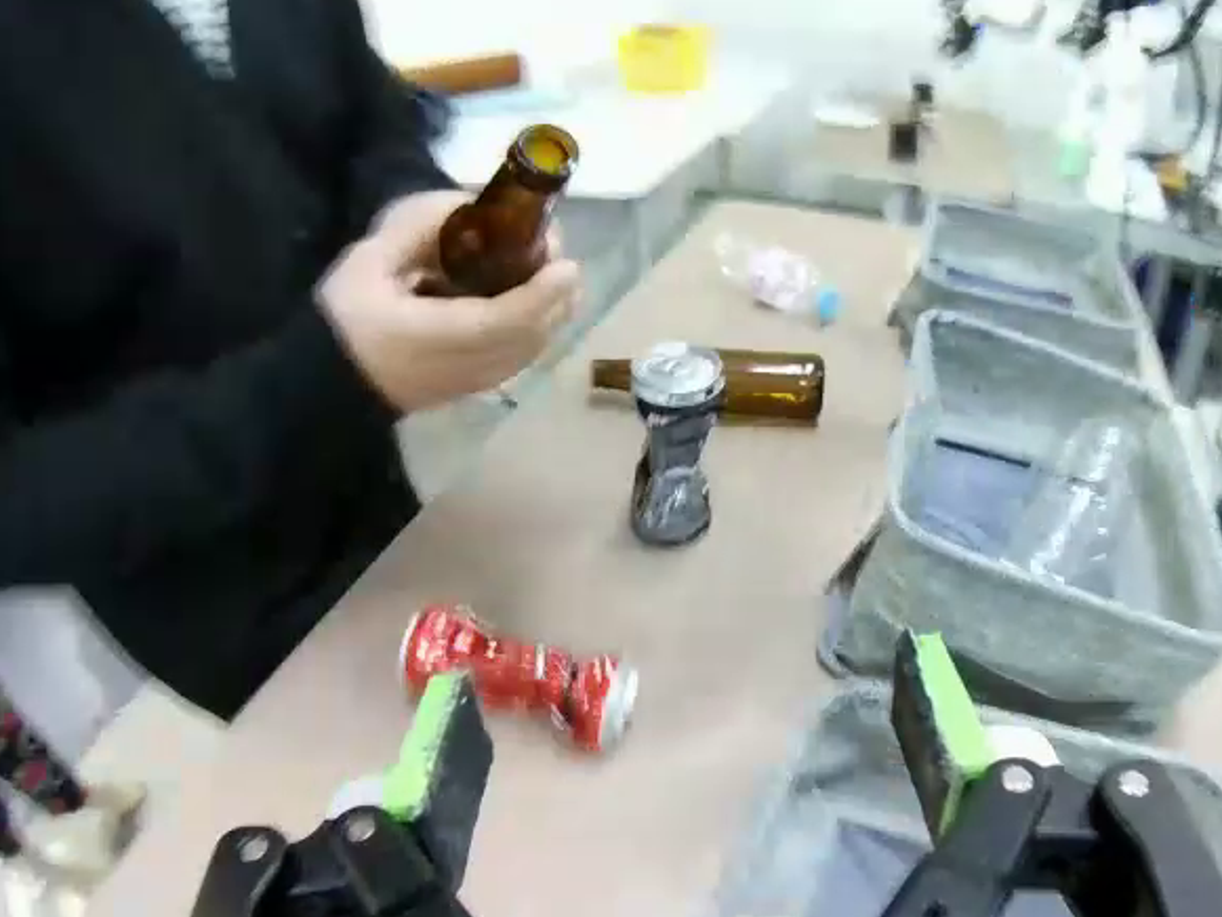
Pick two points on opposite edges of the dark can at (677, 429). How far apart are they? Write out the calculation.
Actual size ≈ 13.1 cm
Endpoints: (677, 343), (677, 543)
Size in the image = 543 − 343 = 200 px
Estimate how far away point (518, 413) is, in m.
0.640
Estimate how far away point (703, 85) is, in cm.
196.1
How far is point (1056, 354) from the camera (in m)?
0.529
